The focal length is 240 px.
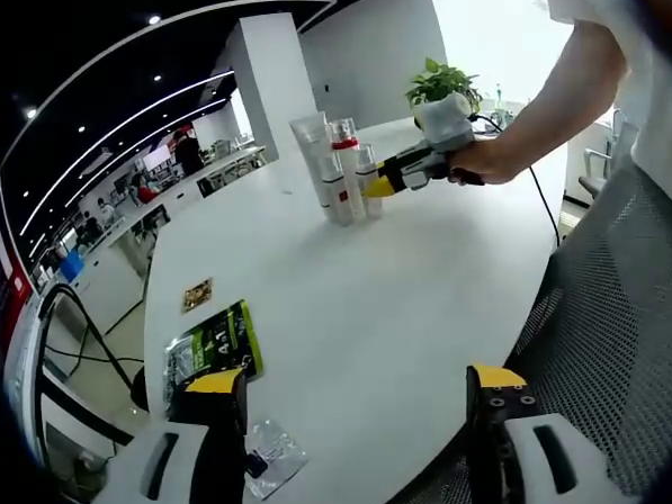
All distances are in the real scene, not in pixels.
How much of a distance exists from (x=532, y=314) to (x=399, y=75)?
117.53 inches

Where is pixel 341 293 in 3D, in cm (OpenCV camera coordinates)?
(0.6, 4.6, 26.6)

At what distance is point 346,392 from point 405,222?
0.26 m

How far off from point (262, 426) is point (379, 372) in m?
0.11

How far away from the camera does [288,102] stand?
95.18 inches

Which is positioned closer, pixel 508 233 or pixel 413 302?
pixel 413 302

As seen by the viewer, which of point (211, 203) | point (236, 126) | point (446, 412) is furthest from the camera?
point (236, 126)

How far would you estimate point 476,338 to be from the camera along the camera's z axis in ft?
0.57

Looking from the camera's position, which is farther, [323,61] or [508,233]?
[323,61]

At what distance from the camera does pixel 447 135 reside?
0.26 m

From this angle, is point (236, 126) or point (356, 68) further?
point (236, 126)

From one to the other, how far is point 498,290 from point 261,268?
1.033 ft

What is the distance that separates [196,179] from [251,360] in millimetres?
2466

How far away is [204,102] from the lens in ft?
14.46

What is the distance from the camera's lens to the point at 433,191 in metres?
0.41

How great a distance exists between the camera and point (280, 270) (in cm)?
33.0

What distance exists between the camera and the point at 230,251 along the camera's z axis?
422 mm

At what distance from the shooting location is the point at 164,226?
804 mm

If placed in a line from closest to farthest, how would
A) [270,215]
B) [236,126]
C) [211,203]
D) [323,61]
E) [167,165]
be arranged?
[270,215], [211,203], [323,61], [167,165], [236,126]

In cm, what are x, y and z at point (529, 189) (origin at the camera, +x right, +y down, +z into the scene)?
(38.1, -13.1, 34.5)

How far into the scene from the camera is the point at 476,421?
0.06 meters

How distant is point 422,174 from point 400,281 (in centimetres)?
15.4

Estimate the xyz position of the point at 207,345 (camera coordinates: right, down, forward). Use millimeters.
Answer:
(-157, 110, 240)
